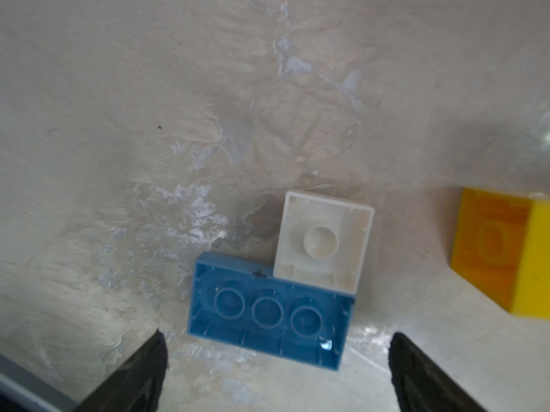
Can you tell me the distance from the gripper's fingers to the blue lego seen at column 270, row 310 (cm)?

1.2

